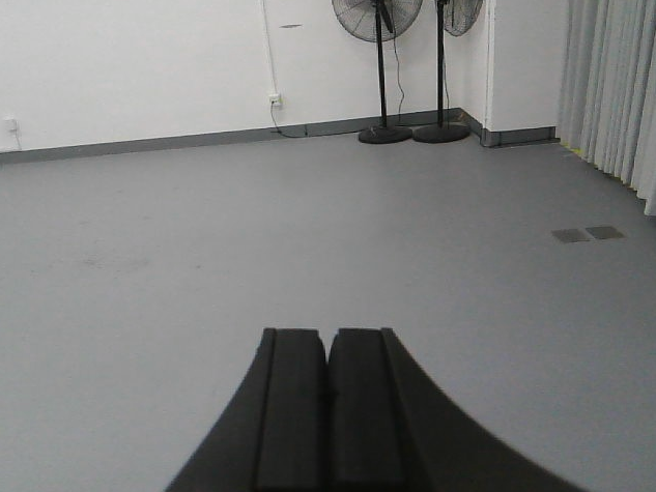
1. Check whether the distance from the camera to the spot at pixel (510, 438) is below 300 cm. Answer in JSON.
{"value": true}
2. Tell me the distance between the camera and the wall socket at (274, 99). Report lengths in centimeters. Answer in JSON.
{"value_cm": 384}
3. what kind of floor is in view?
It's a plain, smooth grey floor, mostly empty.
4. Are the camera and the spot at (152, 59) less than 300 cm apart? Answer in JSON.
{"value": false}
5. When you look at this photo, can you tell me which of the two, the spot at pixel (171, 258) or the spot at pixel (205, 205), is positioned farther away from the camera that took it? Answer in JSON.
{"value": "spot at pixel (205, 205)"}
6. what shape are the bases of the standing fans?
The bases are round, flat discs.
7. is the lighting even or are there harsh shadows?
The lighting is fairly even and soft, with no harsh shadows on the floor.
